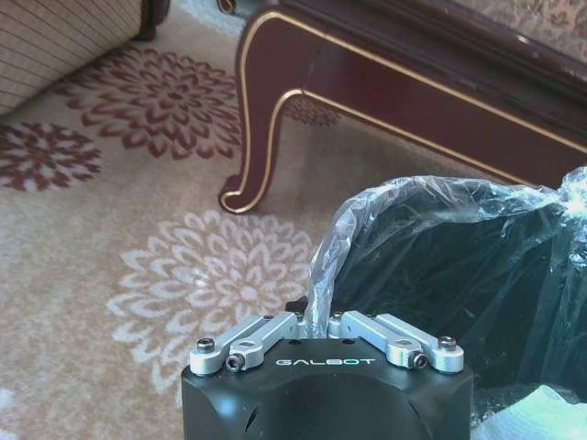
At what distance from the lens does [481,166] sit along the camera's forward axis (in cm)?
63.2

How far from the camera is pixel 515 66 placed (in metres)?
0.504

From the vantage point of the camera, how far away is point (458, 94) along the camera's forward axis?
556 mm

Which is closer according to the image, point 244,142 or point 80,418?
point 80,418

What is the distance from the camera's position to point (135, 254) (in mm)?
637

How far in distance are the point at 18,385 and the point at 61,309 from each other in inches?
4.38

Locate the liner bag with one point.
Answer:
(385, 206)

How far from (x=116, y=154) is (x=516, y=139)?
78.6 cm

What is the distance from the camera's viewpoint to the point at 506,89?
1.765 feet

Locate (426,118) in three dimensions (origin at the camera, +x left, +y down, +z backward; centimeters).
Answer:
(-21.7, -17.5, -58.9)

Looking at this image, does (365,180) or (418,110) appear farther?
(365,180)

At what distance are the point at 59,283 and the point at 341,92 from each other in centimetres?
53.7

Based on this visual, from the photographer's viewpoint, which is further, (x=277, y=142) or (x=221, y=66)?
(x=221, y=66)

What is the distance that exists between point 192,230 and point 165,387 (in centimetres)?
30.4

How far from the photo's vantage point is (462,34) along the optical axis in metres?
0.481

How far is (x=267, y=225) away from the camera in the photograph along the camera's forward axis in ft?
2.619

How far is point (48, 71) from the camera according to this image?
0.771 m

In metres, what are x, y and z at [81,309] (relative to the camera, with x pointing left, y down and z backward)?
(0.322, 0.127, -0.541)
